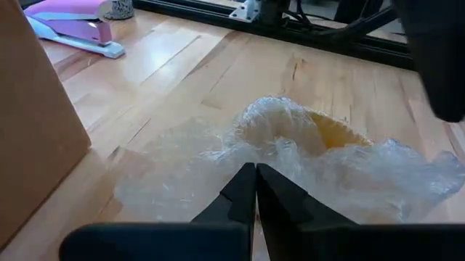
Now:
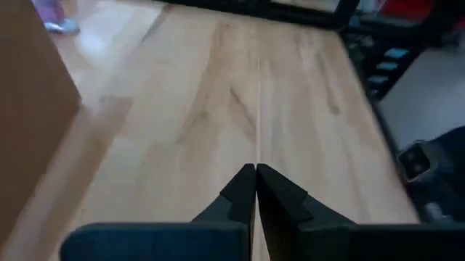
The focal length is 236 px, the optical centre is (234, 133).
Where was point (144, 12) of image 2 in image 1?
[203, 39]
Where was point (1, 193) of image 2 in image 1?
out of view
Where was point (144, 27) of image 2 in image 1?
[200, 55]
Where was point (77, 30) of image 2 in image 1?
[122, 54]
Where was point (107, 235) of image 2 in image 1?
on the gripper
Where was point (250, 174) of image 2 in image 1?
on the gripper
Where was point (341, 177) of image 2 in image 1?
out of view
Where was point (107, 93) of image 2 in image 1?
[128, 142]
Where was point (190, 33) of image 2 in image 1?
[254, 68]
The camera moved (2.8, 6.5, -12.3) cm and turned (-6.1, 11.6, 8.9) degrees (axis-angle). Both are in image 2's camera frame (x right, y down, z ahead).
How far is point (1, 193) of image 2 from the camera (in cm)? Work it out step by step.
Match in image 1: out of view, so can't triangulate
Depth by eye ≈ 20.3 cm
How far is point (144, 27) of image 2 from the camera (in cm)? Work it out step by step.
Match in image 1: (200, 55)
Lens distortion: small
Corrected for the turn = (200, 55) rotated by (6.1, -11.6, -8.9) degrees = (131, 31)
Parallax in x = 131 − 144 = -13 px
Pixels from centre = 131 − 234 = -103 px
Depth = (focal length × move right − pixels from centre × move ahead) / parallax = (236 × 2.8 − (-103) × (-12.3)) / (-13) = (660.8 − 1266.9) / (-13) = -606.1 / (-13) = 46.6 cm
